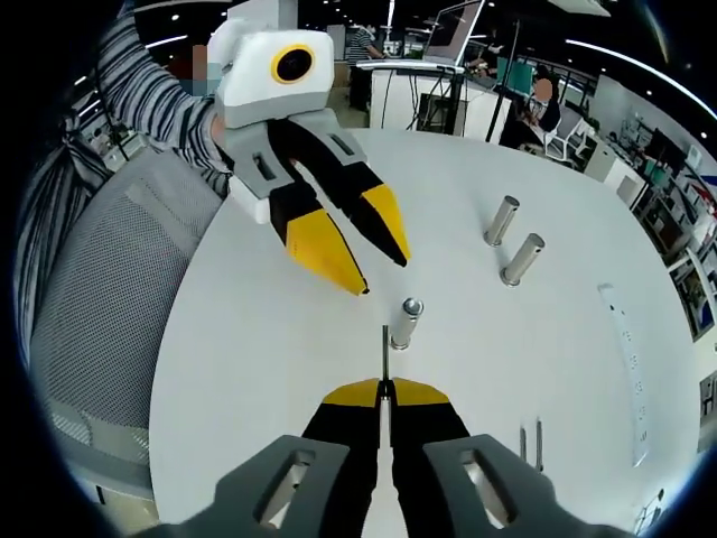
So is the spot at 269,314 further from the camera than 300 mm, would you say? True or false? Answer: false
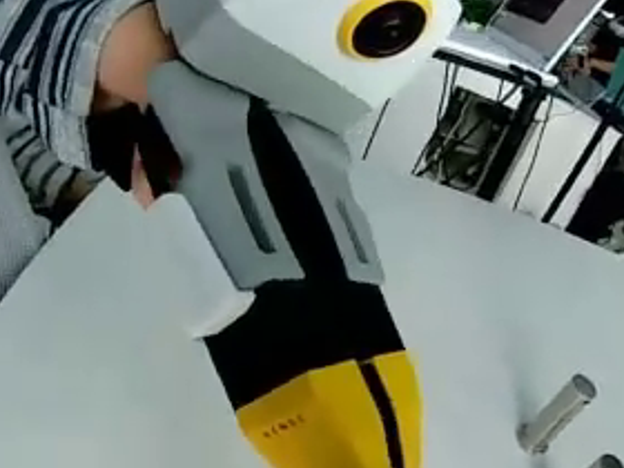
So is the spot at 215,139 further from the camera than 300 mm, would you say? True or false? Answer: false
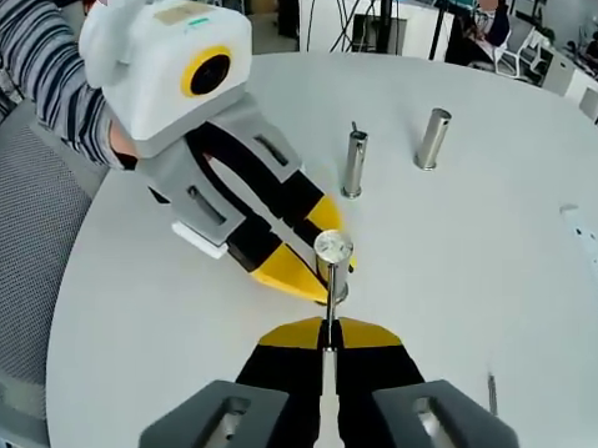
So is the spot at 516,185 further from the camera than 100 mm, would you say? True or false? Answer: true
